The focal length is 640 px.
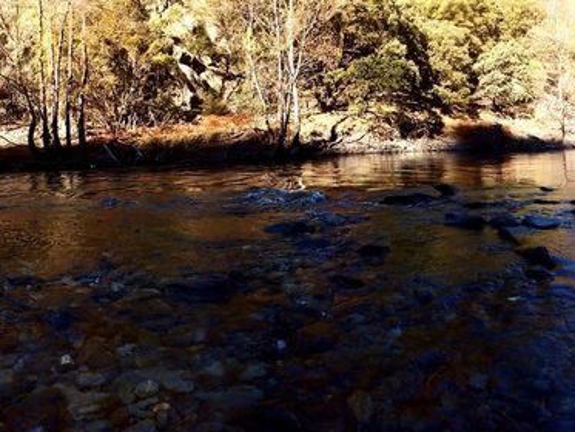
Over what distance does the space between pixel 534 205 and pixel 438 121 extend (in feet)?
116

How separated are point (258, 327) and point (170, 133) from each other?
31.5 m

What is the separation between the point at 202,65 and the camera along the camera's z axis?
143ft

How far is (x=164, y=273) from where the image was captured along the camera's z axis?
23.6 ft

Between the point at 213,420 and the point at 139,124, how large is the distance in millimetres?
38282

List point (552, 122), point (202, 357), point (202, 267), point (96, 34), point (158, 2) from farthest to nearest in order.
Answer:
point (552, 122) → point (158, 2) → point (96, 34) → point (202, 267) → point (202, 357)

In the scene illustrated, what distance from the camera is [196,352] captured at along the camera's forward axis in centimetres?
480

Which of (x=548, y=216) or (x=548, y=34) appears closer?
(x=548, y=216)

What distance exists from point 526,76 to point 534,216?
46.2 meters

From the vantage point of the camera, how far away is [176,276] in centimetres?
702

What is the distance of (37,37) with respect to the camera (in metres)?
33.3

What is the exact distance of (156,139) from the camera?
3465cm

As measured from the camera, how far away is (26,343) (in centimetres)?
493

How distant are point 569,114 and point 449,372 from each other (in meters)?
63.3

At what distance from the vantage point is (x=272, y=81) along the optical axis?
3837 centimetres

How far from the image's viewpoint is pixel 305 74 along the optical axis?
41.2m

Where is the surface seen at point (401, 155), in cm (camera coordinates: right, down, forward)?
(665, -357, 3759)

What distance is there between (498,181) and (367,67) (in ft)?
79.3

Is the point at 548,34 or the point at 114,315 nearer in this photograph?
the point at 114,315

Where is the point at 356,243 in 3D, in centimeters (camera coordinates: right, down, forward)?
(95, 37, 879)

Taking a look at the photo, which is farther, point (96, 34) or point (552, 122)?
point (552, 122)

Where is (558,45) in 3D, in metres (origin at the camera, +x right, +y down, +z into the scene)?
(26.17, -16.47, 62.75)

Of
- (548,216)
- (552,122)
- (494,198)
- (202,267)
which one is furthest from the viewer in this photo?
(552,122)
